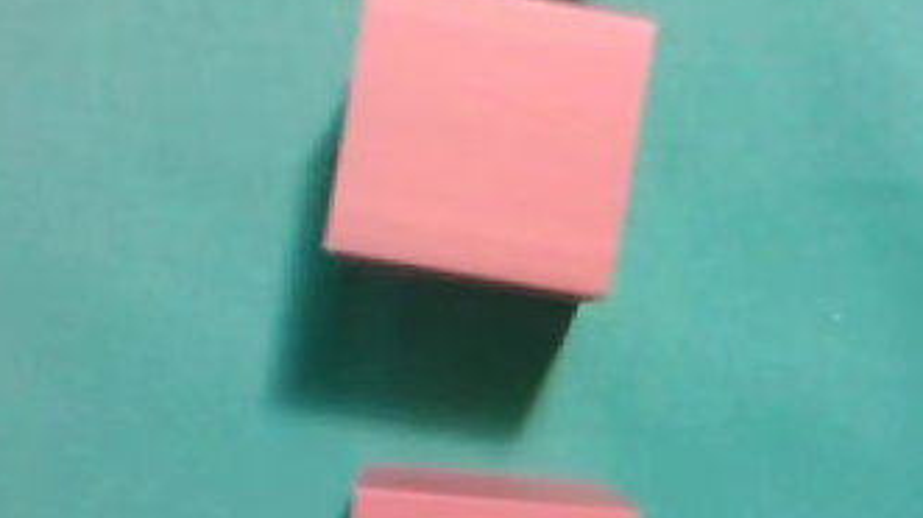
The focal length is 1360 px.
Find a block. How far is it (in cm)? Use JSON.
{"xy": [497, 101], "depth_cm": 14.1}
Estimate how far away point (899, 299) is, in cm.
17.6
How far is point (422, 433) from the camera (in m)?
0.169
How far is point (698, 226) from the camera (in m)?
0.173
